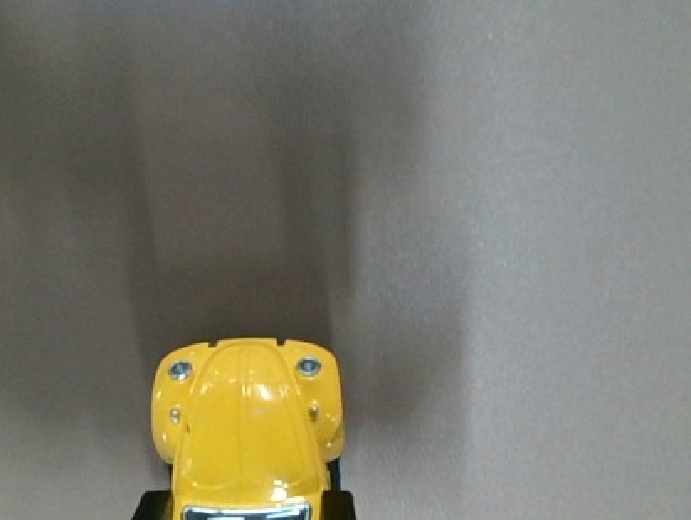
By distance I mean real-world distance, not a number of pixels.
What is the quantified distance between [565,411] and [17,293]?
14.5 centimetres

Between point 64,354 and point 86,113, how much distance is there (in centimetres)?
6.1

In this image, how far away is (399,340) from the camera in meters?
0.168

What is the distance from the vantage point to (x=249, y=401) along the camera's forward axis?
13.7 centimetres

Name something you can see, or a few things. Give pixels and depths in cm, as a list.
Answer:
- yellow beetle car (244, 453): 13.4 cm

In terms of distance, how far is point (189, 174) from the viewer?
0.158 metres

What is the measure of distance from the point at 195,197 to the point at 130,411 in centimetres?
5.9

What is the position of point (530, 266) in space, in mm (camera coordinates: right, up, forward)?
(46, -2, 167)

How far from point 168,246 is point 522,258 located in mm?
88

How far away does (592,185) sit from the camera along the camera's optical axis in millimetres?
165

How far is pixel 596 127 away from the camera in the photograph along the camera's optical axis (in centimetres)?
16.3

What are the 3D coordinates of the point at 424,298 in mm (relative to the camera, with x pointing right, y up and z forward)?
(20, -10, 167)

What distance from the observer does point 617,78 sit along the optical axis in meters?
0.161

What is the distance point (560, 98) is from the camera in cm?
16.1

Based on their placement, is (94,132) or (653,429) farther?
(653,429)

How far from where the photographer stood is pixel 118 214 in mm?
158
